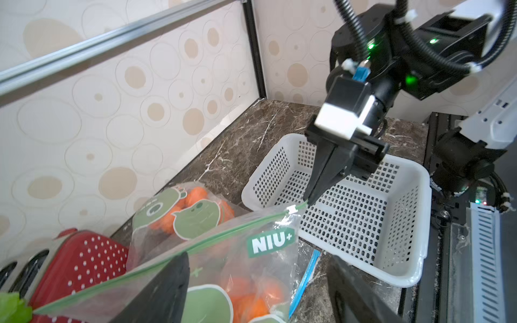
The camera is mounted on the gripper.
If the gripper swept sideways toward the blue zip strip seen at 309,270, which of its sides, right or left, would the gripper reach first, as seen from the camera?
left
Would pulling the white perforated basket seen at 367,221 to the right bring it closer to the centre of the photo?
no
